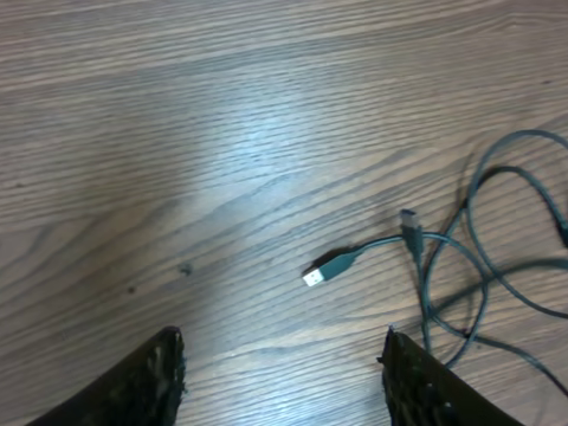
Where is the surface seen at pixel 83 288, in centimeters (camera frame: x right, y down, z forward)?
(-13.7, 5.2, 26.4)

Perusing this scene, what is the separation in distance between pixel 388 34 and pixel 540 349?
12.17 inches

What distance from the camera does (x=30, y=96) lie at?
0.250m

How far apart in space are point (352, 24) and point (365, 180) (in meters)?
0.118

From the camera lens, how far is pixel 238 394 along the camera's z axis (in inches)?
11.49

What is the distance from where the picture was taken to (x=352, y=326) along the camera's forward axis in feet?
1.006

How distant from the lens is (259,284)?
28.9 cm

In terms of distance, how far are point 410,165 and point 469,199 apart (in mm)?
61

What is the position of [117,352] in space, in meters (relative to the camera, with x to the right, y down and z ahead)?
(-0.117, 0.098, 0.272)

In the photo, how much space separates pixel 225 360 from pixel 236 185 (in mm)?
131

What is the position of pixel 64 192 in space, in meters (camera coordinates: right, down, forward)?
(-0.147, -0.014, 0.258)

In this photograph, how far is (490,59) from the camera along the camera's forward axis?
31.4 centimetres

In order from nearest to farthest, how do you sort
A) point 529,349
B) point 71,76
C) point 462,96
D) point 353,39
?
1. point 71,76
2. point 353,39
3. point 462,96
4. point 529,349

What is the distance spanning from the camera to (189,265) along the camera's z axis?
0.278 m

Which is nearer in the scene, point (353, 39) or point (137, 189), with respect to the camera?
point (137, 189)

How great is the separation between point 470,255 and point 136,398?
314 mm

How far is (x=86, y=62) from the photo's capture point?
10.04 inches

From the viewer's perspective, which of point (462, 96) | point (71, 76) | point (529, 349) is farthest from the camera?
point (529, 349)

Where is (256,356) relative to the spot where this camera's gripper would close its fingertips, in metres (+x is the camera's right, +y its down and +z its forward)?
(-0.022, 0.076, 0.197)

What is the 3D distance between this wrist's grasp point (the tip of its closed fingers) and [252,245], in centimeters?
19.2

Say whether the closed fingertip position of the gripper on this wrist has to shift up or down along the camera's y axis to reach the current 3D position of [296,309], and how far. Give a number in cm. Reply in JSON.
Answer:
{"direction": "down", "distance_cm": 4.0}

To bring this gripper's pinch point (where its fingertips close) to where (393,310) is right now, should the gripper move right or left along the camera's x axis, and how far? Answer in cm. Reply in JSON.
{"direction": "right", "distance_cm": 8.9}

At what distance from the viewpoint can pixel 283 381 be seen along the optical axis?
298mm

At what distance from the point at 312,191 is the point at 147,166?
120 millimetres

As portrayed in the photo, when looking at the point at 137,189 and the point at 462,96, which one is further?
the point at 462,96

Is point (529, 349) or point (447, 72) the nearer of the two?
point (447, 72)

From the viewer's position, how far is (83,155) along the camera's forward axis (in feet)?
0.848
